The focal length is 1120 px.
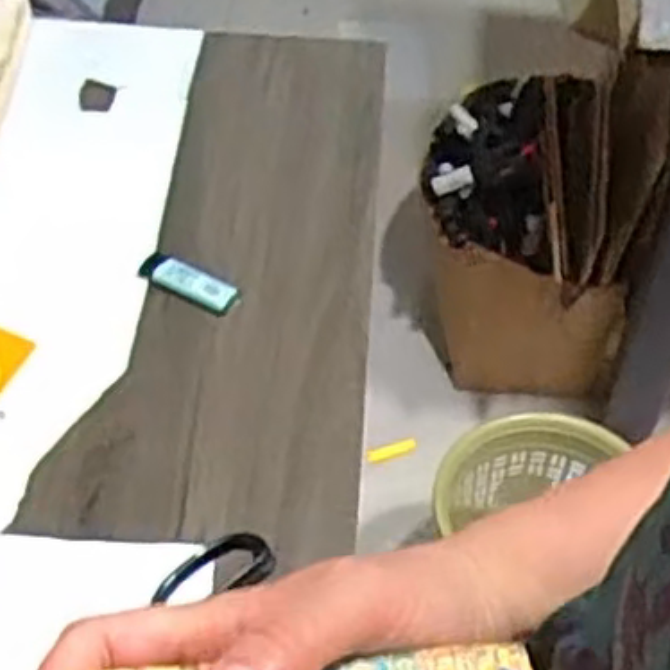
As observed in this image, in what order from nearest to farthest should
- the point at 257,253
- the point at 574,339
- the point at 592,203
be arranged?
the point at 257,253 → the point at 592,203 → the point at 574,339

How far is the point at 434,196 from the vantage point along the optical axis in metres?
1.582

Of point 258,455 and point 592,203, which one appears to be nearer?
point 258,455

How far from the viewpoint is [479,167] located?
1.604 m

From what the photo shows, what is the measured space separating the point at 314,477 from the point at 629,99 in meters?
0.823

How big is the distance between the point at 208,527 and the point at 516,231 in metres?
0.979

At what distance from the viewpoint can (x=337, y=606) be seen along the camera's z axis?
28.3 centimetres

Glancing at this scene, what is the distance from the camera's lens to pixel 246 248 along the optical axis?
34.13 inches

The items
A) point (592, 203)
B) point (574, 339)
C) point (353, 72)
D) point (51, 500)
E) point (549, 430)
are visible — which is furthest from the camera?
point (574, 339)

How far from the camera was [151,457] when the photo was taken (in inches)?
29.11

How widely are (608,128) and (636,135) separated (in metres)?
0.043

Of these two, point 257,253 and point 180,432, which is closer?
point 180,432

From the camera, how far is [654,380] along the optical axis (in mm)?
1621

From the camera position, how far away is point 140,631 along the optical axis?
30.9cm

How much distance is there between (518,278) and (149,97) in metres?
0.662

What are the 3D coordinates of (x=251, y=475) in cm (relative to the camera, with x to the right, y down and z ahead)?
(-5.6, 9.4, 74.3)

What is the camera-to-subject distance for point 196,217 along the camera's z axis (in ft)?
2.912

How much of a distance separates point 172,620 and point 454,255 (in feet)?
4.257

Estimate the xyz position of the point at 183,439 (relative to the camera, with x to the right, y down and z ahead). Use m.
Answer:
(-0.102, 0.071, 0.752)

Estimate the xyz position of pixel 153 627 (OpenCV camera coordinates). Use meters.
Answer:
(-0.052, 0.083, 0.311)

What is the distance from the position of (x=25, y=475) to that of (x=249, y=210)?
0.283m

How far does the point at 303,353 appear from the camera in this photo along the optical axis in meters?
0.820

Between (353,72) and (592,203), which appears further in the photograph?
(592,203)
